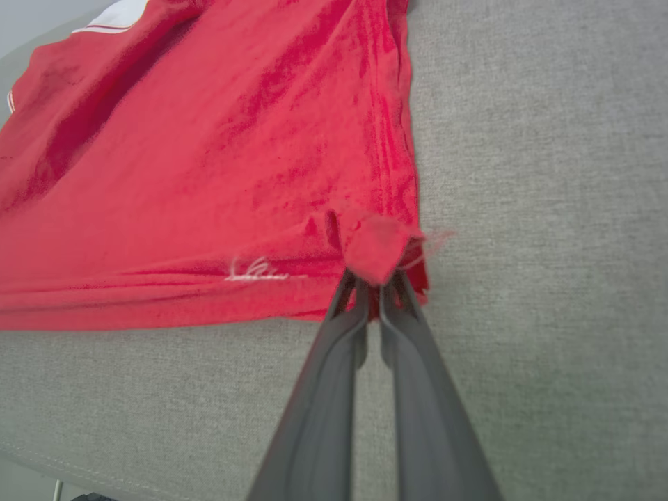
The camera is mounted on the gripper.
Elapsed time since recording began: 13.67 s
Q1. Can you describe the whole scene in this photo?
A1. A red piece of fabric, which looks like a garment, lies on a grey woven-looking surface. A dark two-fingered gripper reaches in from the bottom and pinches one corner of the fabric. Some white is visible on the fabric near the top left.

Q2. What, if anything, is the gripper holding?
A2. It is holding a corner of the red fabric.

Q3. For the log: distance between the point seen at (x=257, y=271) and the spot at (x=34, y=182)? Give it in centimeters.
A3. roughly 21.9 cm

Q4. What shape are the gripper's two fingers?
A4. They are long and narrow, tapering toward the tips.

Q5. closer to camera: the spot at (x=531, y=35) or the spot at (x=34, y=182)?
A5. It looks like the spot at (x=531, y=35) is nearer.

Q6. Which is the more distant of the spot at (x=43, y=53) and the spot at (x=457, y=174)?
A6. The spot at (x=43, y=53).

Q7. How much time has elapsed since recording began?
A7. 13.67 s

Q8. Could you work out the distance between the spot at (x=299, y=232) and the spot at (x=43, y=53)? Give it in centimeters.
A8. ~35.8 cm

